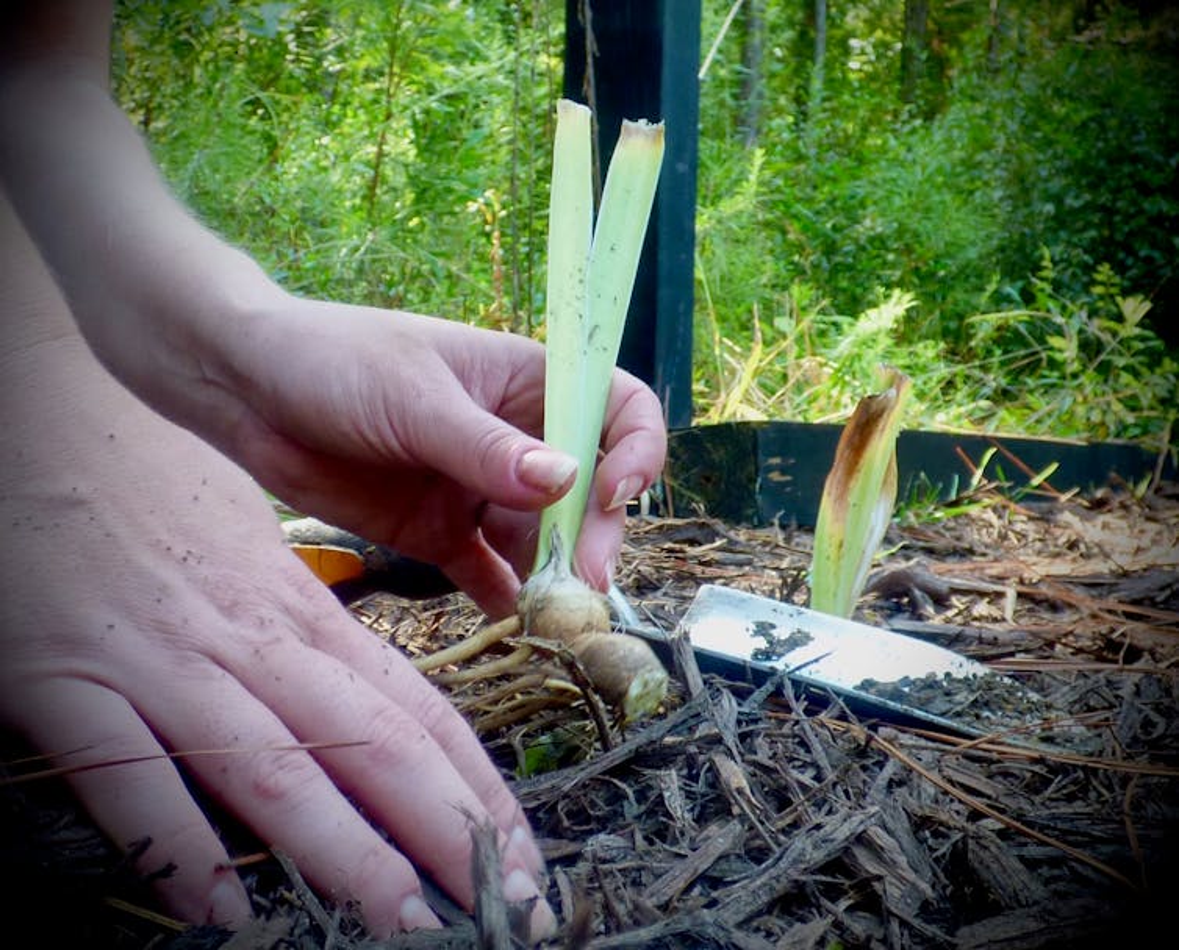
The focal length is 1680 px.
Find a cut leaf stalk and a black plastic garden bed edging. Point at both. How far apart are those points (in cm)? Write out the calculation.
Cut leaf stalk: pixel (584, 386), depth ≈ 59.5 cm
Black plastic garden bed edging: pixel (924, 469), depth ≈ 97.9 cm
Gap in the image plane ≈ 19.9 cm
Depth gap = 97.9 − 59.5 = 38.4 cm
Total distance = √(gap in the image plane² + depth gap²) = √(19.9² + 38.4²) = 43.3 cm
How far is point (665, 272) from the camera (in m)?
0.911
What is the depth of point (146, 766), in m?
0.434
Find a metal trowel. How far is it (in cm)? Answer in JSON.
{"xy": [859, 666], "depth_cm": 60.2}
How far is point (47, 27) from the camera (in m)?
0.592
